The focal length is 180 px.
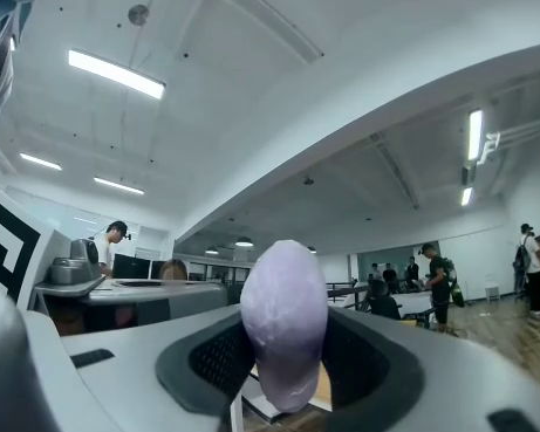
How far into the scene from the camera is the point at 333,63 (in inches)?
53.04

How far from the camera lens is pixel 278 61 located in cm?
182.7

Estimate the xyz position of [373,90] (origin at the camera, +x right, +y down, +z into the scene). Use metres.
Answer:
(0.693, -0.888, 0.957)

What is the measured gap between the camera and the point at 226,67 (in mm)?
1947

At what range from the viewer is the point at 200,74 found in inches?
80.23

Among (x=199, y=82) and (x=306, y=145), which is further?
(x=199, y=82)

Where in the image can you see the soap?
(282, 317)

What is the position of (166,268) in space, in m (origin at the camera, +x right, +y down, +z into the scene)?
(-0.779, 0.387, 1.211)

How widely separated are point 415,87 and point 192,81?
2.72 metres

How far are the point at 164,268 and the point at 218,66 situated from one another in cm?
248.6

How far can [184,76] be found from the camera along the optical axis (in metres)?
2.06

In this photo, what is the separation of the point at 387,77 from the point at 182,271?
2.05 m

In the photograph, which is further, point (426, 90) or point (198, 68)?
point (198, 68)

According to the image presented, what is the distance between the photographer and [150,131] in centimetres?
306.5

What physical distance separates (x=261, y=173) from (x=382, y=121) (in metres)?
1.21

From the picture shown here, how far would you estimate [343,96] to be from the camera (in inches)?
45.95

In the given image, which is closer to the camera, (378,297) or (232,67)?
(378,297)

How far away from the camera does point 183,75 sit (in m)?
2.04
